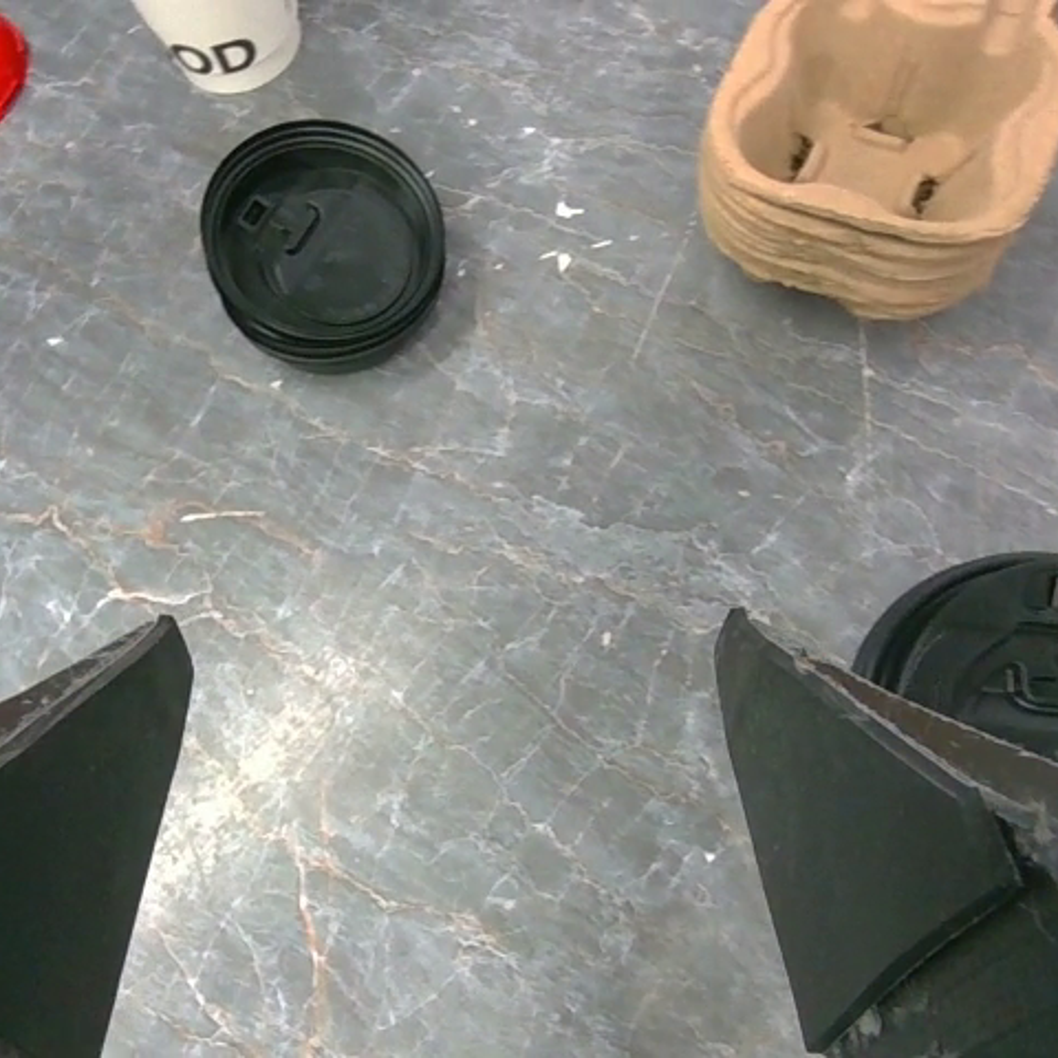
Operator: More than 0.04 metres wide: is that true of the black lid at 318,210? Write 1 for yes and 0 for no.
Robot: 1
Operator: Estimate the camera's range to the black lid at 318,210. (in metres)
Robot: It's roughly 0.374 metres from the lens.
